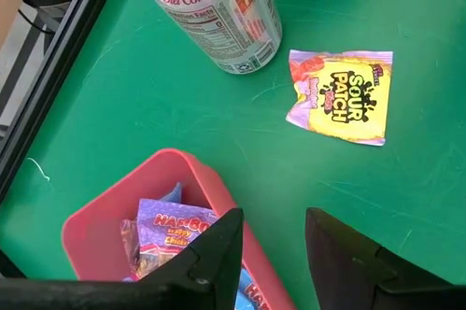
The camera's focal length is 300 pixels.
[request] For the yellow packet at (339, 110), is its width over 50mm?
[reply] Yep
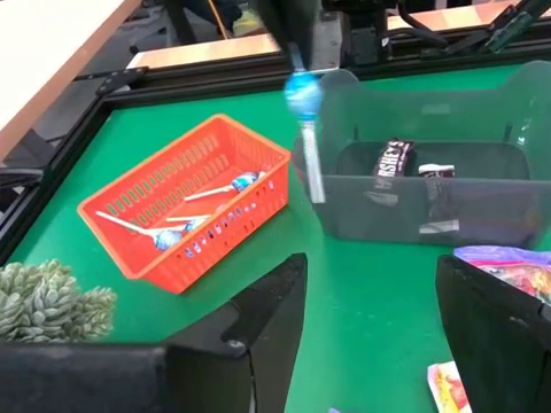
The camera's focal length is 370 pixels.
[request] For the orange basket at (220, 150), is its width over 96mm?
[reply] Yep
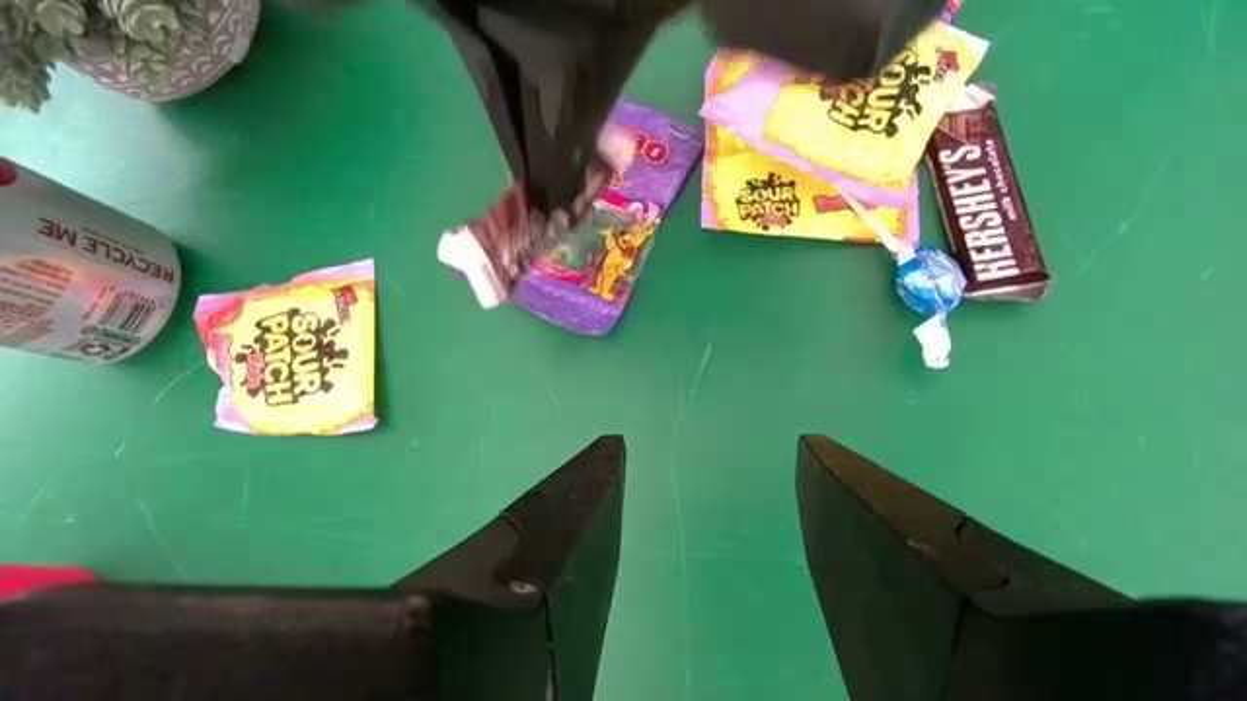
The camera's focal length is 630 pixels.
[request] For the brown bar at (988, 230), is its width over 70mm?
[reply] Nope
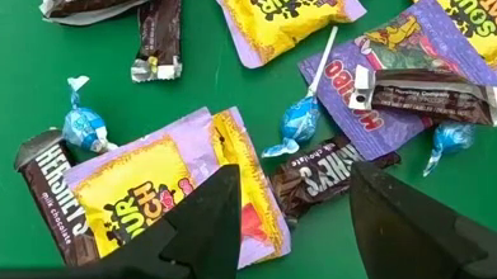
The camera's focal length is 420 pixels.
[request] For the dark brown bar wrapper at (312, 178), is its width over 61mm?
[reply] Nope
